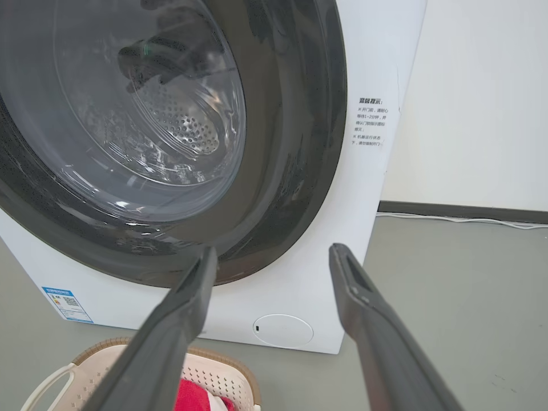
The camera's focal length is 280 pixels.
The surface at (344,347) and the surface at (274,304) are twenty-one centimetres apart.
Relative to the camera, the surface at (274,304) sits at a depth of forty-seven centimetres.
Straight-line distance, the surface at (118,285) to the surface at (491,226): ninety-eight centimetres.
Between the surface at (491,226) and the surface at (3,96), the nearer to the camera turns out to be the surface at (3,96).
The estimated distance from the surface at (67,198) to the surface at (490,351) is seventy-eight centimetres.
The distance from the camera to the surface at (118,285) minus the distance to the surface at (67,198) comes out to twelve centimetres.
The camera is separated from the surface at (490,351) by fifty-four centimetres.
